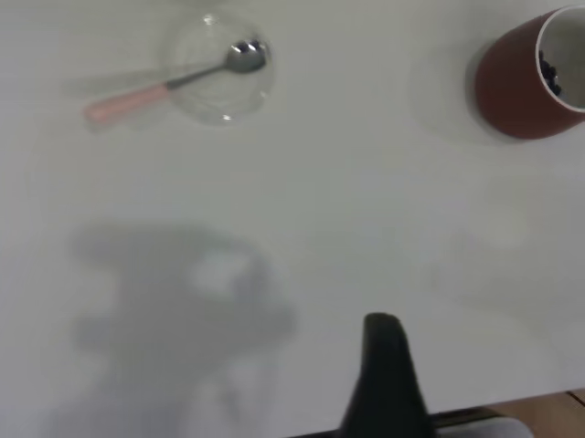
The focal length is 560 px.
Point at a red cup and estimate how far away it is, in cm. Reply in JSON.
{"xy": [518, 104], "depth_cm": 42.6}
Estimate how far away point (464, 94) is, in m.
0.482
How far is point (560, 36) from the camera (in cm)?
45.3
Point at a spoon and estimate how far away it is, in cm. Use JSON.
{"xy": [247, 55], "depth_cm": 44.7}
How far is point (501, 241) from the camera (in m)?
0.484
